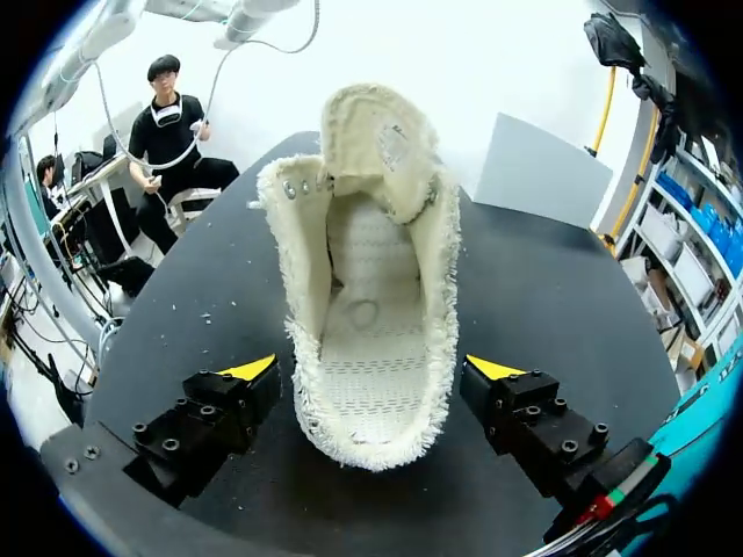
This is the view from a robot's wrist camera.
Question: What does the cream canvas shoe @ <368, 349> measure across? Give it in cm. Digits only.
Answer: 8

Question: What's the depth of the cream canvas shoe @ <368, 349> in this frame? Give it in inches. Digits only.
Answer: 6

